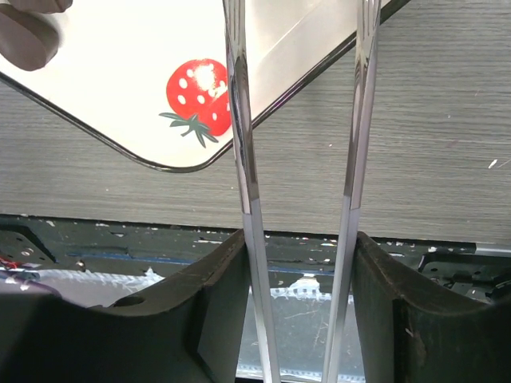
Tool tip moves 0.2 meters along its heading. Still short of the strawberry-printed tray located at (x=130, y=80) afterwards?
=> No
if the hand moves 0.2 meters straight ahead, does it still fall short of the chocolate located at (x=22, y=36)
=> No
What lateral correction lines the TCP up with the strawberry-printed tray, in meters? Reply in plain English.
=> Best guess: 0.103 meters left.
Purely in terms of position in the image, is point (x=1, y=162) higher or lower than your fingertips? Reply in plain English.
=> Point (x=1, y=162) is higher in the image.
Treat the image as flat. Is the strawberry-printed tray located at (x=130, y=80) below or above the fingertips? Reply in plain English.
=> In the image, the strawberry-printed tray located at (x=130, y=80) is above the fingertips.
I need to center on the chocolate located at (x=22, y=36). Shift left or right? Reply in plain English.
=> Left, that's it.
